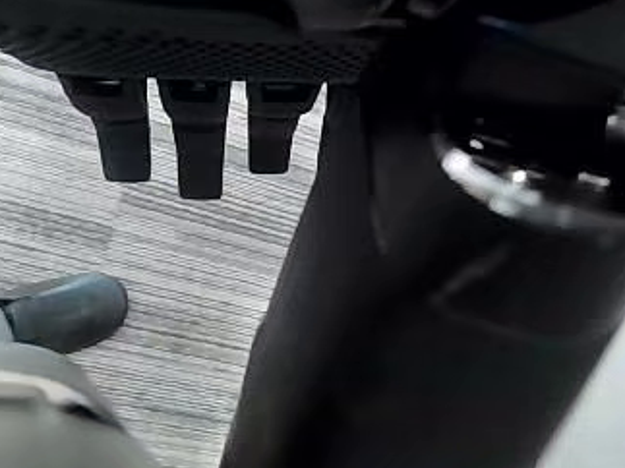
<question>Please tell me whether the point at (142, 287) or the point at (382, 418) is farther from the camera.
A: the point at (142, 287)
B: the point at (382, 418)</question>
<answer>A</answer>
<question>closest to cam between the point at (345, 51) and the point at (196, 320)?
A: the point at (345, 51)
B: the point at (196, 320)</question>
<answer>A</answer>
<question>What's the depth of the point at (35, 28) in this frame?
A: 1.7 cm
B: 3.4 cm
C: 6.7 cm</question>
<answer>C</answer>
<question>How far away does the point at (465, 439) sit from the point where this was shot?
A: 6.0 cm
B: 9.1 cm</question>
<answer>B</answer>
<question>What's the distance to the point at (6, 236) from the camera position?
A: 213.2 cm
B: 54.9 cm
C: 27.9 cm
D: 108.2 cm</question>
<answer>B</answer>
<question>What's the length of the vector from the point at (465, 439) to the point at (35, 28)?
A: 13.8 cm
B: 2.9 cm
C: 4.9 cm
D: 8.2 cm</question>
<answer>D</answer>
